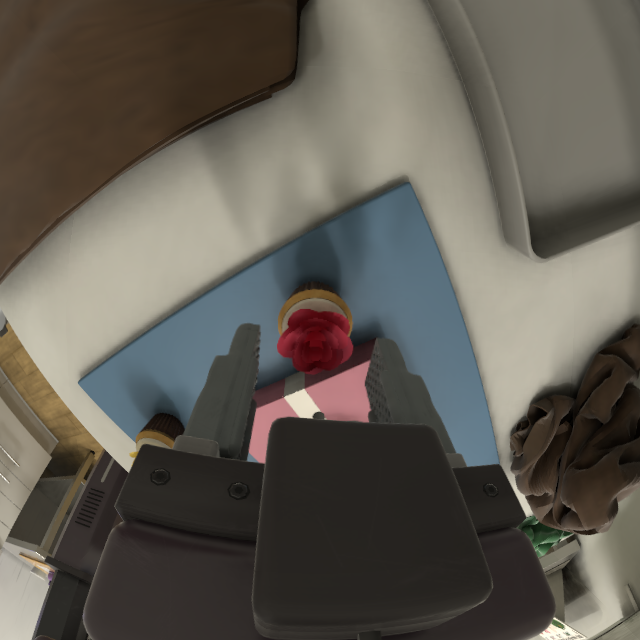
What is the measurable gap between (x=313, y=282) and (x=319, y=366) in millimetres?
56

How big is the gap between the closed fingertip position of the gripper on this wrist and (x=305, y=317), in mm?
22

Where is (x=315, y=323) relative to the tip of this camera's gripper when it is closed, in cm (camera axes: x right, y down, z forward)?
(0.0, -1.6, 1.2)

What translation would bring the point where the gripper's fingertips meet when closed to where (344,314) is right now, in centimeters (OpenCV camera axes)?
(1.5, -2.0, 1.7)

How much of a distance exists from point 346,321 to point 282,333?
38mm

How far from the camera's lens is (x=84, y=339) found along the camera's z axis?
0.23m

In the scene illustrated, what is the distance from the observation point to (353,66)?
5.86 inches

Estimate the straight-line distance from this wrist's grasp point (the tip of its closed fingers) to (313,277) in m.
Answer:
0.06

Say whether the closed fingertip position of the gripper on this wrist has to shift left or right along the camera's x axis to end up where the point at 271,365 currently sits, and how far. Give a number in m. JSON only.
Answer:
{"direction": "left", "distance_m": 0.033}

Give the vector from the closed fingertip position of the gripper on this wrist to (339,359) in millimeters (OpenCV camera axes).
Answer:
(12, 3, 11)

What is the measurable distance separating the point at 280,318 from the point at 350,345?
0.04 meters

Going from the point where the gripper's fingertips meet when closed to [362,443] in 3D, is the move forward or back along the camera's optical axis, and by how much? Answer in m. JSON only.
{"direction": "back", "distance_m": 0.107}

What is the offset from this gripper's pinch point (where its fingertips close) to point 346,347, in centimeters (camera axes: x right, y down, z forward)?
(1.6, -0.3, 1.4)

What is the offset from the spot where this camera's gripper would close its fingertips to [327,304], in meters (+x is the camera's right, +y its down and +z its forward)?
(0.006, -0.026, 0.012)

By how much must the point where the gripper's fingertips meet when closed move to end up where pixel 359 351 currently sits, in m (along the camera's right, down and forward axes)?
(0.029, 0.004, 0.061)

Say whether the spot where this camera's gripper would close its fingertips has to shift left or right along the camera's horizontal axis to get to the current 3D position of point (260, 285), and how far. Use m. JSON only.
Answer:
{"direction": "left", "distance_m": 0.036}

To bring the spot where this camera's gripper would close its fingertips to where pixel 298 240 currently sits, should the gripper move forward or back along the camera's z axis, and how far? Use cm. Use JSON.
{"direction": "forward", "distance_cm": 3.3}

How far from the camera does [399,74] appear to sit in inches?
5.94

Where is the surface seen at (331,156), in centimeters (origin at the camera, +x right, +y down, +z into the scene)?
(0.7, -9.7, 17.5)

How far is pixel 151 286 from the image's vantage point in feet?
0.68
